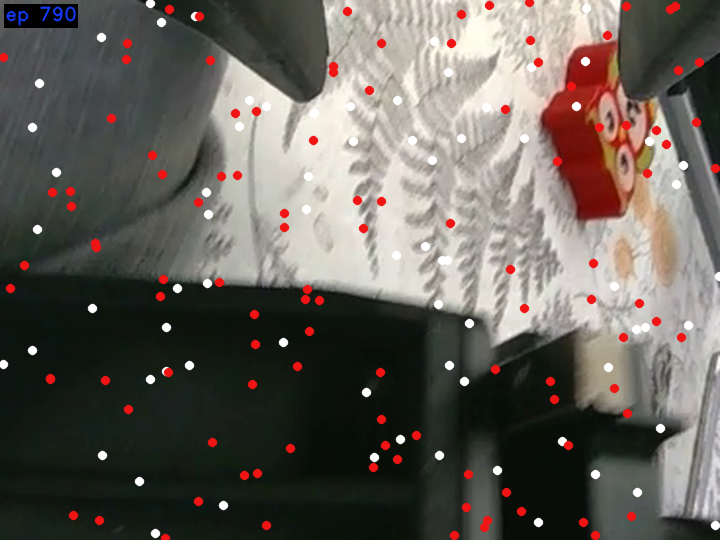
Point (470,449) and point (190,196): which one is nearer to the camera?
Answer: point (470,449)
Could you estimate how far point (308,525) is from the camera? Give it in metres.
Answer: 0.103 m
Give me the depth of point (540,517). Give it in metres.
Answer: 0.099 m
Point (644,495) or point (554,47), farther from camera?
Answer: point (554,47)
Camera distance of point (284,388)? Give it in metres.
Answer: 0.107 m
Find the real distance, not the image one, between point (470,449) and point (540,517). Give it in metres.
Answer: 0.012 m
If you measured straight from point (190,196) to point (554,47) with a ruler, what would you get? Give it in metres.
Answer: 0.190 m
